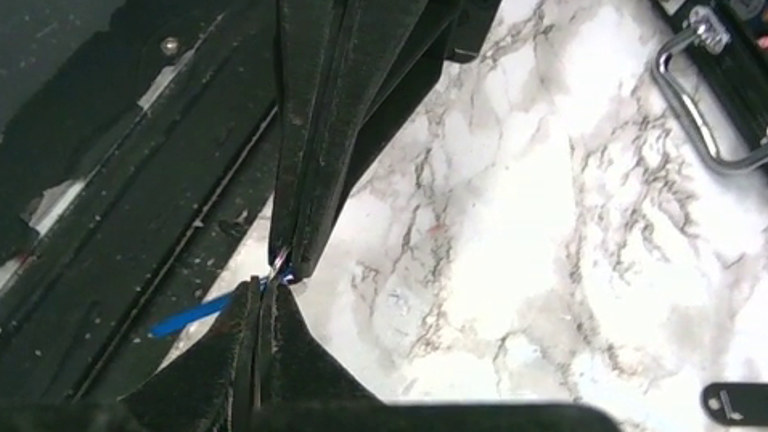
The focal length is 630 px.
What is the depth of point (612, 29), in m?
0.45
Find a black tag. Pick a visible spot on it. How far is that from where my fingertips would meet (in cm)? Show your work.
Where the fingertips would meet: at (264, 300), depth: about 14.9 cm
Black tag: at (738, 405), depth: about 32.1 cm
Forward = object depth - fingertip depth = 32.1 - 14.9 = 17.2 cm
Right of the fingertips: about 23.7 cm
Down from the fingertips: about 7.7 cm
Total distance = sqrt(forward^2 + right^2 + down^2) = sqrt(17.2^2 + 23.7^2 + 7.7^2) = 30.3 cm
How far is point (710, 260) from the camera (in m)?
0.36
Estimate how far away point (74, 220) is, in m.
0.34
